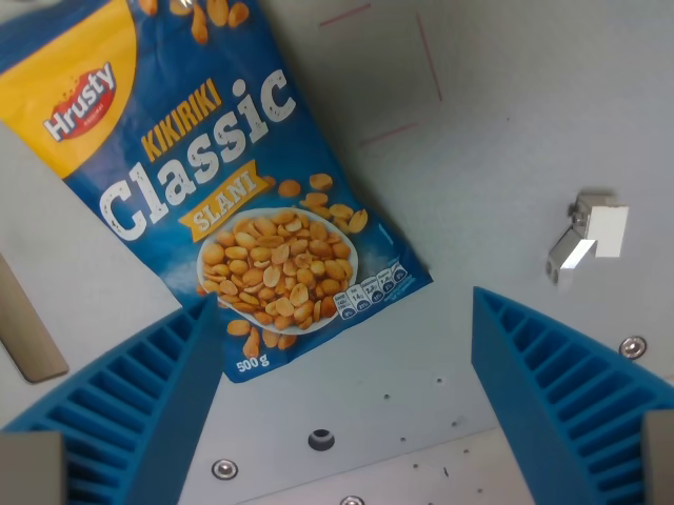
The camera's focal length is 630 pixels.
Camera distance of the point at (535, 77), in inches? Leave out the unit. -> 10.6
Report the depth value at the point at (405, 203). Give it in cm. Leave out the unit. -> 29.2
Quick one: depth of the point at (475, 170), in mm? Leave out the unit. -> 286
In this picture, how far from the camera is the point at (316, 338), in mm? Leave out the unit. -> 305
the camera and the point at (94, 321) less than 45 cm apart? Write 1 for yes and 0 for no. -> 1
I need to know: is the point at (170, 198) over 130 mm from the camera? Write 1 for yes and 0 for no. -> 1
